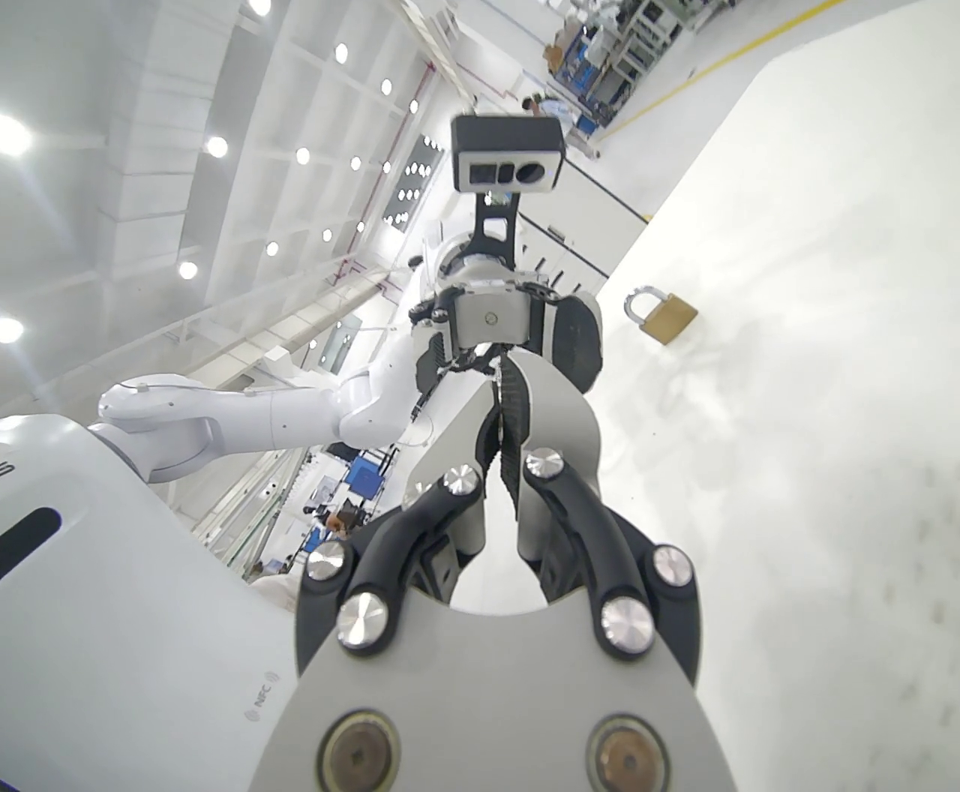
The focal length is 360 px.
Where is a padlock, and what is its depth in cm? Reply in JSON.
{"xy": [668, 320], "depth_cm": 33.4}
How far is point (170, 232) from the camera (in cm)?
340.7
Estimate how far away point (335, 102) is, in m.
4.349
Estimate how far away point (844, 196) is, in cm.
23.3
